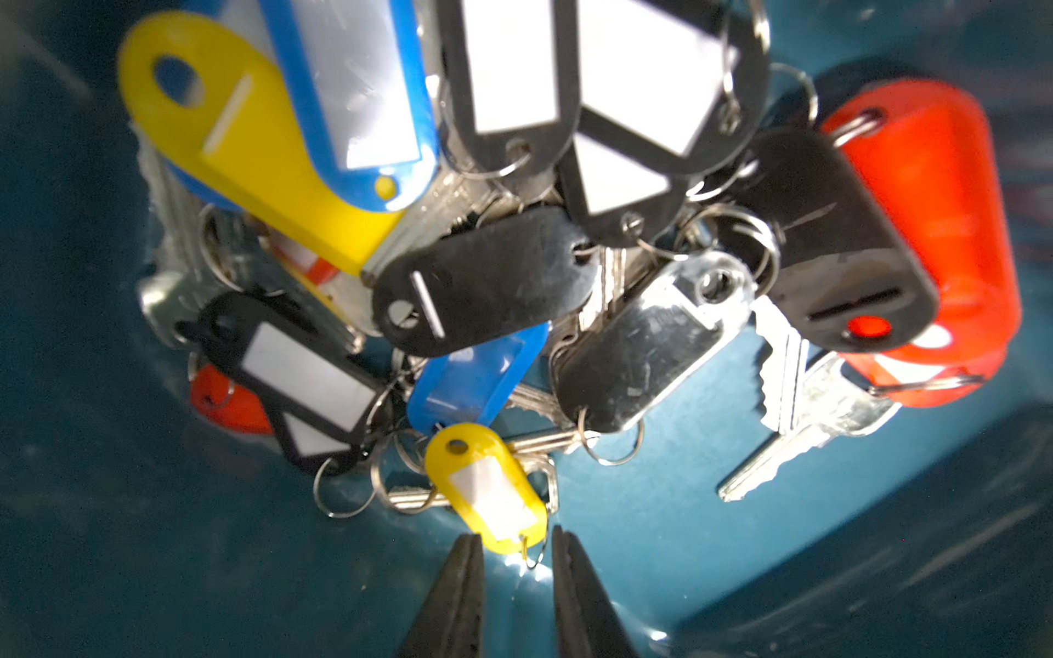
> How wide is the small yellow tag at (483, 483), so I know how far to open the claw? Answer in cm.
It's about 2.4 cm across.
